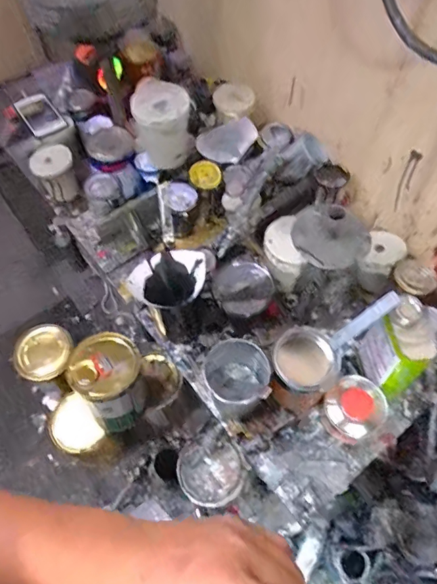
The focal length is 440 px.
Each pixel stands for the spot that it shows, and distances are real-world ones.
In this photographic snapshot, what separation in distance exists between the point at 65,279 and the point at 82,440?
0.71m

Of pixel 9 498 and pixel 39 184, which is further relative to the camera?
pixel 39 184

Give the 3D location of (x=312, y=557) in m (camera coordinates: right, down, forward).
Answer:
(0.223, 0.626, 1.050)

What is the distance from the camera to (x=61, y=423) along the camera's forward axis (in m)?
1.13

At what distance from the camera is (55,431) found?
112.3cm

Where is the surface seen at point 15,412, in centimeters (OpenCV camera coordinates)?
(-63.6, 37.7, 139.6)

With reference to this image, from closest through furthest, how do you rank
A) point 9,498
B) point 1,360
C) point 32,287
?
point 9,498, point 1,360, point 32,287

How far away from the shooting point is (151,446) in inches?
51.62

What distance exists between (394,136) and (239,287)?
393mm

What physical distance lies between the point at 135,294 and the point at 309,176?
457mm

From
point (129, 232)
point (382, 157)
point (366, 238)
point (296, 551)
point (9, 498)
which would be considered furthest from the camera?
point (296, 551)

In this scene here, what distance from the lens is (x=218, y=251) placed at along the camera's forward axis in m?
0.89

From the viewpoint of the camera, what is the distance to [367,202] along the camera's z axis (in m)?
0.96

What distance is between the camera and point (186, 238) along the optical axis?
3.405ft

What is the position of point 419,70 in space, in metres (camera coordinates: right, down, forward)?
(0.313, -0.344, 0.693)

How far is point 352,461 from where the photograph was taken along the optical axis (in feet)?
2.49

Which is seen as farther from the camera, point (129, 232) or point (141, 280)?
point (129, 232)

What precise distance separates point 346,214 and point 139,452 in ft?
3.24

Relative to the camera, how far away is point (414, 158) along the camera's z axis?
798 millimetres

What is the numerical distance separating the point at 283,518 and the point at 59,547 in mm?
958

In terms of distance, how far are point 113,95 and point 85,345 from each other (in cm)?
62.6

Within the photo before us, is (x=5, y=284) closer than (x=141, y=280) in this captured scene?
No

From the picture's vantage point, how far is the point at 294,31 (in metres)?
0.93
